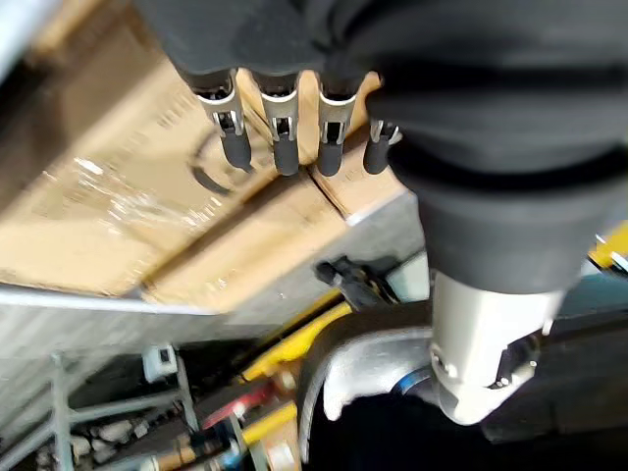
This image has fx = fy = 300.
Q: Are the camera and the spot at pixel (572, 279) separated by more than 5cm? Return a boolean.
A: True
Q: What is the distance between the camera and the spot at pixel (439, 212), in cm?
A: The depth of the spot at pixel (439, 212) is 9.9cm.
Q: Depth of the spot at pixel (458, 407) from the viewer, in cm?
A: The depth of the spot at pixel (458, 407) is 18.3cm.
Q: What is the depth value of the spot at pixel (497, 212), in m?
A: The estimated depth of the spot at pixel (497, 212) from the camera is 0.086m.
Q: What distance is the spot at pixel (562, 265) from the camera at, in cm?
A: The depth of the spot at pixel (562, 265) is 10.1cm.
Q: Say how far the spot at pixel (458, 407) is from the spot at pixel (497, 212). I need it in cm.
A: A string stretched from the spot at pixel (458, 407) to the spot at pixel (497, 212) would measure 15.0cm.
